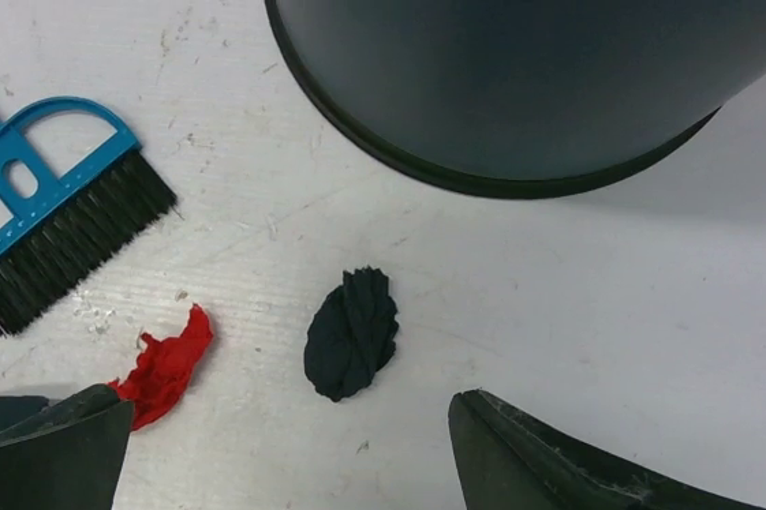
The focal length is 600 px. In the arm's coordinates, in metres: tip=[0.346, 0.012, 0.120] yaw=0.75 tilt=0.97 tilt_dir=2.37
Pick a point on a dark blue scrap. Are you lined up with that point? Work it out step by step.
Dark blue scrap: pixel (348, 351)
Going straight down, the gripper lands at: (307, 392)
Offset right in the picture ~ 0.019 m
Offset up in the picture ~ 0.018 m
Picture right, in the arm's axes = (cos(yaw), sin(yaw)) = (cos(0.75), sin(0.75)) = (0.732, 0.682)
Picture up, in the arm's axes = (-sin(yaw), cos(yaw)) = (-0.682, 0.732)
Move = offset right * picture right + offset up * picture up = 0.019 * (0.732, 0.682) + 0.018 * (-0.682, 0.732) = (0.002, 0.026) m
Target = tip + move = (0.346, 0.012) + (0.002, 0.026) = (0.348, 0.038) m
Distance to move = sqrt(0.002**2 + 0.026**2) = 0.026 m
Lined up (within 0.02 m)? 0.026 >= 0.02, so no
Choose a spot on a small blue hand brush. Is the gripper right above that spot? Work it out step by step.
Small blue hand brush: pixel (96, 205)
Going straight down, the gripper lands at: (307, 392)
Offset right in the picture ~ -0.098 m
Offset up in the picture ~ 0.086 m
Picture right, in the arm's axes = (cos(yaw), sin(yaw)) = (cos(0.75), sin(0.75)) = (0.732, 0.682)
Picture up, in the arm's axes = (-sin(yaw), cos(yaw)) = (-0.682, 0.732)
Move = offset right * picture right + offset up * picture up = -0.098 * (0.732, 0.682) + 0.086 * (-0.682, 0.732) = (-0.130, -0.004) m
Target = tip + move = (0.346, 0.012) + (-0.130, -0.004) = (0.216, 0.008) m
Distance to move = sqrt((-0.130)**2 + (-0.004)**2) = 0.130 m
Lined up (within 0.02 m)? 0.130 >= 0.02, so no
